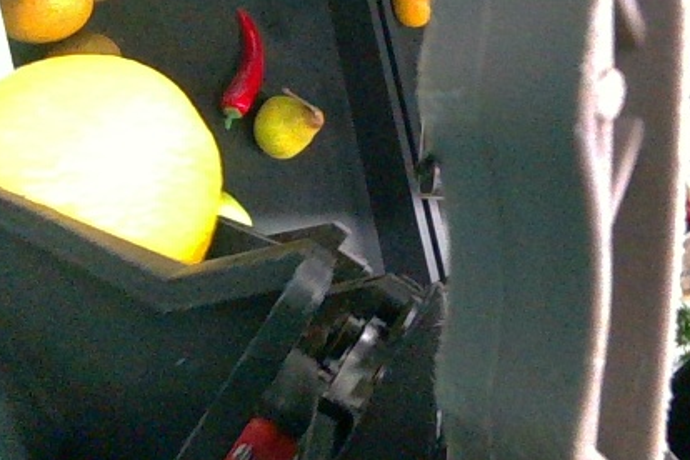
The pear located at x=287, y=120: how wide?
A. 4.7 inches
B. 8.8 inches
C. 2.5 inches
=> C. 2.5 inches
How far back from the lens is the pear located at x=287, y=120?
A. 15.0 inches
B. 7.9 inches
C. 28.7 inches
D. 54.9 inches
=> C. 28.7 inches
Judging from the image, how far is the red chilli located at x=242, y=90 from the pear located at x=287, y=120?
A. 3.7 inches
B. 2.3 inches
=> B. 2.3 inches
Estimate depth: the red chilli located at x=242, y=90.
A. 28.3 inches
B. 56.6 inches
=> A. 28.3 inches
